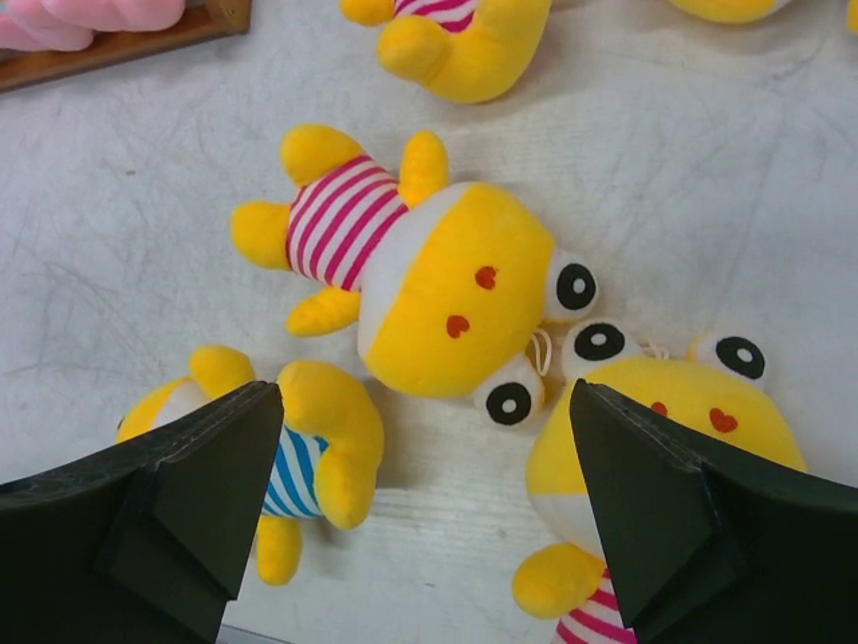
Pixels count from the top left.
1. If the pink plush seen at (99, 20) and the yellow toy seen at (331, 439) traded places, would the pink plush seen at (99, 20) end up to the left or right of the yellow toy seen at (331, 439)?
right
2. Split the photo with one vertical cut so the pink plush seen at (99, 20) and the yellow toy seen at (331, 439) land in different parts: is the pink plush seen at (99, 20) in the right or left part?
left
